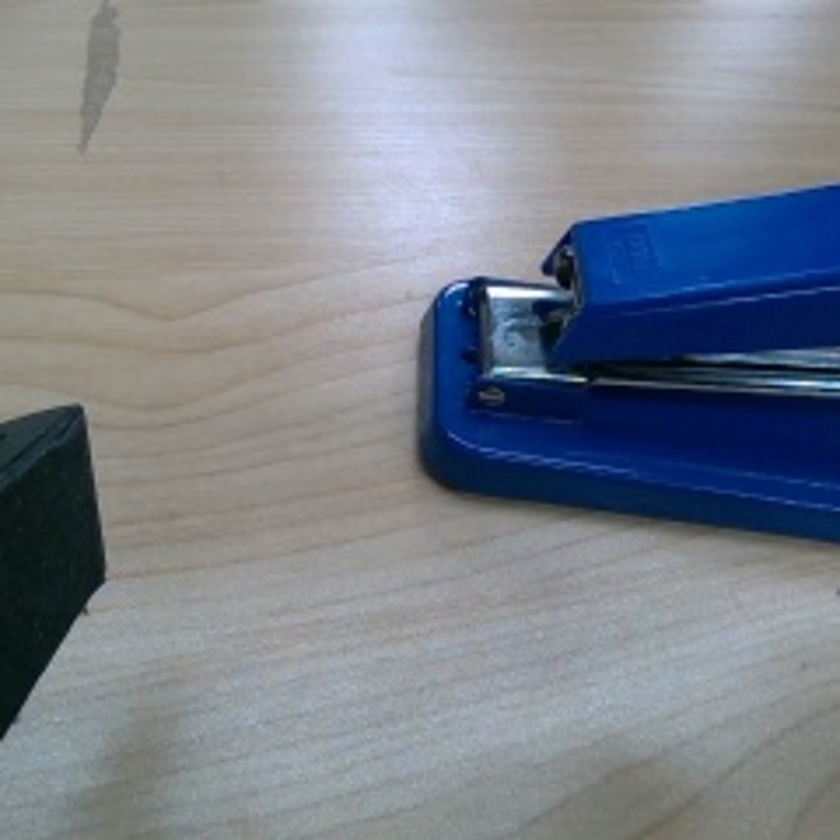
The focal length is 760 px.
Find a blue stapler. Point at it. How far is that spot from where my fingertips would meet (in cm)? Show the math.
Where the fingertips would meet: pixel (463, 433), depth ≈ 11.2 cm
Blue stapler: pixel (670, 386), depth ≈ 13.6 cm
Forward = object depth - fingertip depth = 13.6 - 11.2 = 2.4 cm
Right of the fingertips ≈ 3.9 cm
Down from the fingertips ≈ -0.8 cm
Total distance = √(forward² + right² + down²) = √(2.4² + 3.9² + (-0.8)²) = 4.6 cm
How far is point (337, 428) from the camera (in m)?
0.147
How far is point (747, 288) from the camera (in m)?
0.118
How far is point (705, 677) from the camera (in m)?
0.122
